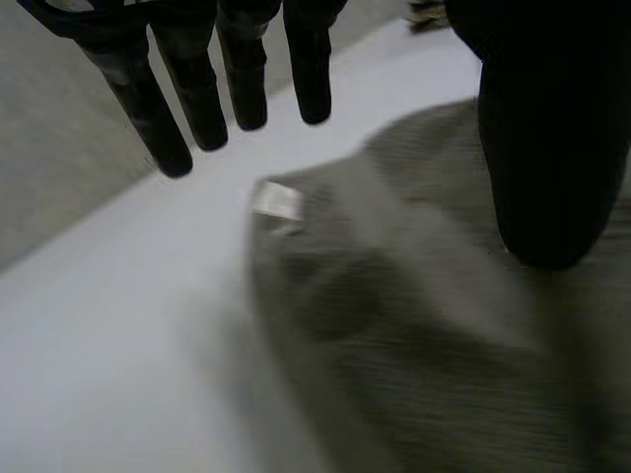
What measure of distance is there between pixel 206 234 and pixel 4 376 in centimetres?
18.1

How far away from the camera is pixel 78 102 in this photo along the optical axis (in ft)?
1.74

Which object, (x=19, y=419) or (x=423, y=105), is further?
(x=423, y=105)

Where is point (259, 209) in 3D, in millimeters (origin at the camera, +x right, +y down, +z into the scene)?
(-47, -25, 324)

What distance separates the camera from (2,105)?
1.577 feet

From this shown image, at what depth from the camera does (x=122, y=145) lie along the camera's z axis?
1.886 feet

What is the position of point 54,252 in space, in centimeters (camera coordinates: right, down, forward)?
(-33.3, 1.6, 48.8)

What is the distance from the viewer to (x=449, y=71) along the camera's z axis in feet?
1.34

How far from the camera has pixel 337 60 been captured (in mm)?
730

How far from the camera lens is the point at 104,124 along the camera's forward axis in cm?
55.4

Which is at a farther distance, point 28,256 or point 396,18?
point 396,18

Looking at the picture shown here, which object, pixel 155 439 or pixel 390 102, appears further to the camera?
pixel 390 102

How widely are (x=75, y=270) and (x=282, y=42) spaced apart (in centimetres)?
52.9

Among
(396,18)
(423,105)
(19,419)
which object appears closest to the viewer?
(19,419)

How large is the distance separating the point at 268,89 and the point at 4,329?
0.54 m

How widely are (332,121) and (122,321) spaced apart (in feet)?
0.95

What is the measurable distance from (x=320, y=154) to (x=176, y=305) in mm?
192

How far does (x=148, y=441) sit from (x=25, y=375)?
15.7 cm

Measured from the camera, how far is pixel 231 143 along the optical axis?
54.6 centimetres

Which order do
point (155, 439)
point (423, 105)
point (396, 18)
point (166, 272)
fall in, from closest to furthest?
point (155, 439) < point (166, 272) < point (423, 105) < point (396, 18)

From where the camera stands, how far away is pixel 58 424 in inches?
8.67

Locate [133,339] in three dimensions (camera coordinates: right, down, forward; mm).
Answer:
(-121, 66, 255)

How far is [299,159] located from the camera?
37.9cm
